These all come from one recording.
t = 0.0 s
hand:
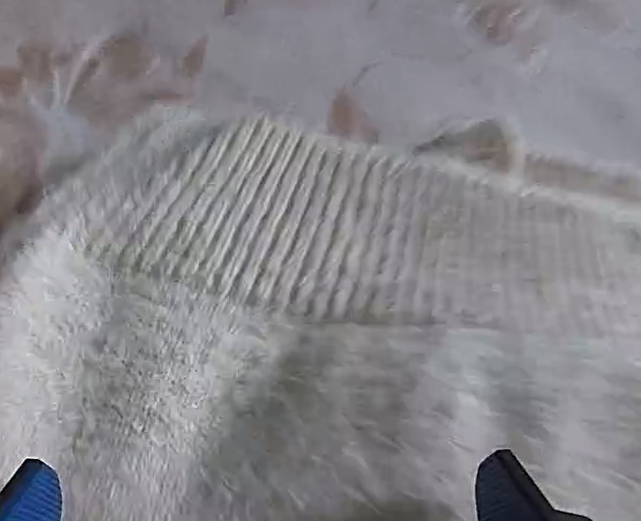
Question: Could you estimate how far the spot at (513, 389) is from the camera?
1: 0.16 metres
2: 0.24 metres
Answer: 1

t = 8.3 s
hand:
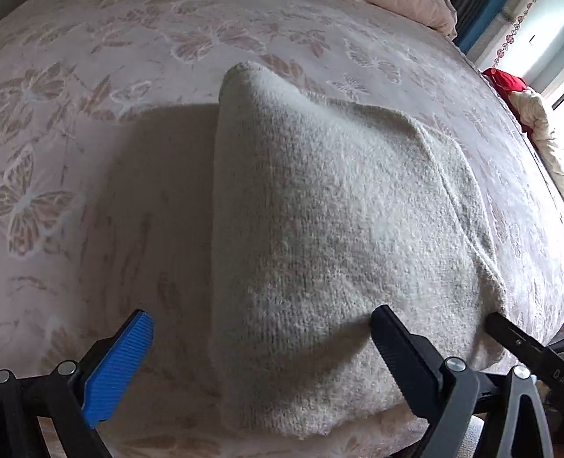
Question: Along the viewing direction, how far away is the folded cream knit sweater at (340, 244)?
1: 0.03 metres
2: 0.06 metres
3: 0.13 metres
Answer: 3

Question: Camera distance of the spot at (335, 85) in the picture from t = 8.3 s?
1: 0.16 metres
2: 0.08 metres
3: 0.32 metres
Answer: 3

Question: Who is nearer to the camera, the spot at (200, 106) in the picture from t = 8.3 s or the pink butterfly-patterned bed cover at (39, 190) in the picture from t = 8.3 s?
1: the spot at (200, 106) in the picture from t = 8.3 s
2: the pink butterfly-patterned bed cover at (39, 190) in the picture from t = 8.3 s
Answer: 2

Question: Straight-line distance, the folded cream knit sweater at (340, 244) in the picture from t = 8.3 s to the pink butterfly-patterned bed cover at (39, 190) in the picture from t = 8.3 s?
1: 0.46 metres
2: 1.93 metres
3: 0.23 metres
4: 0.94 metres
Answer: 3

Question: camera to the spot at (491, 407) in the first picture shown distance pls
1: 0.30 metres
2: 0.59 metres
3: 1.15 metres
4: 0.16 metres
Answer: 4

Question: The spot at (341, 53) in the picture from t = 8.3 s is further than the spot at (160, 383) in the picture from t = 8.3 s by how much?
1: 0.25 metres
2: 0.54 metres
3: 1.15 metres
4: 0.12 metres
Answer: 1

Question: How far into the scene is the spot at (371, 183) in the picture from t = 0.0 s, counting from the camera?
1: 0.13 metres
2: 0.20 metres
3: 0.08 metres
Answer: 2

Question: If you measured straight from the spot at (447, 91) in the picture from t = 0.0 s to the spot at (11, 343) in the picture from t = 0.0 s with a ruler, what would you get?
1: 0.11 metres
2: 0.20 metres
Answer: 2

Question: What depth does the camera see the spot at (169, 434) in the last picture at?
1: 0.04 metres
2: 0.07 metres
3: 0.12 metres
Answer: 3

